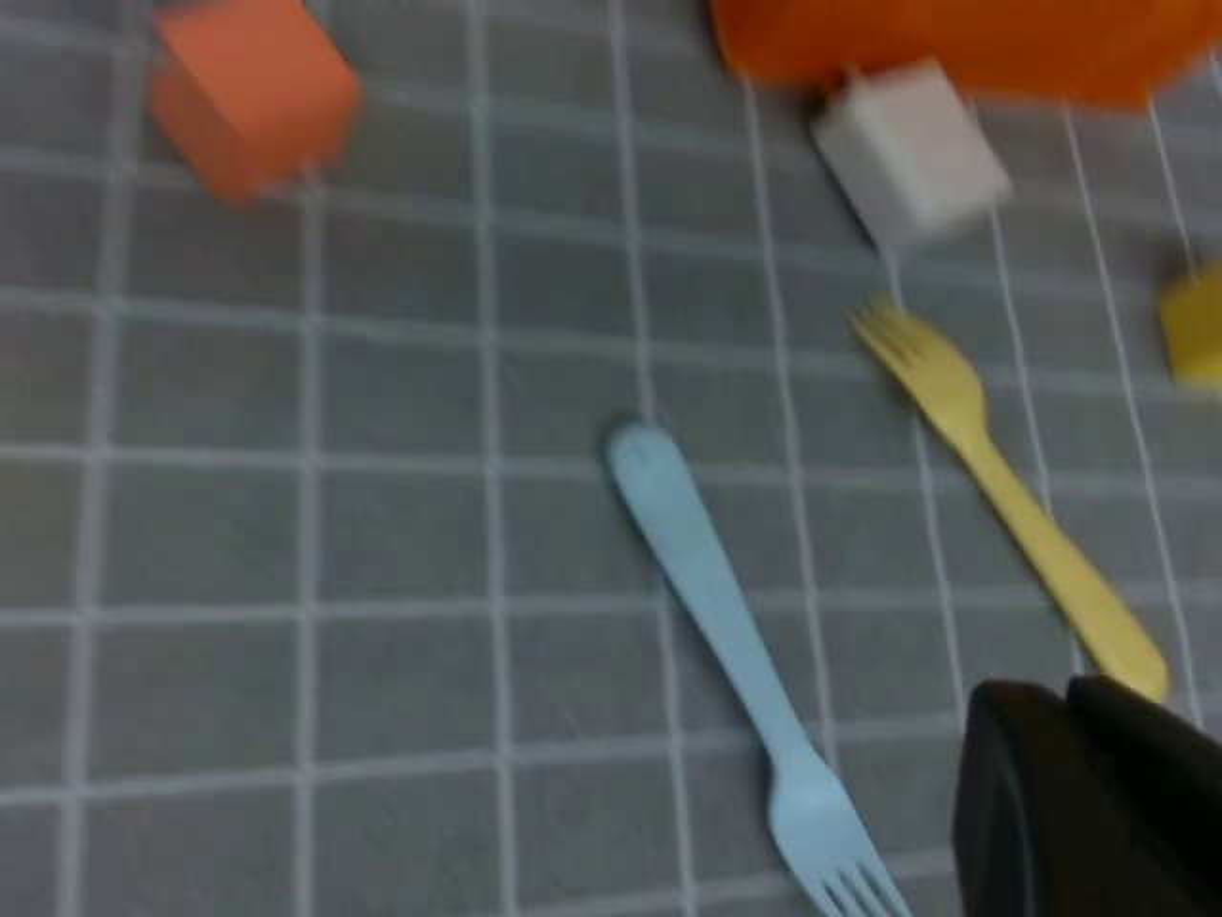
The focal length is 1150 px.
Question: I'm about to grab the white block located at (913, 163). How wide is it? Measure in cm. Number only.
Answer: 4.8

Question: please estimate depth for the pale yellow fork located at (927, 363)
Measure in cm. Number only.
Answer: 39.3

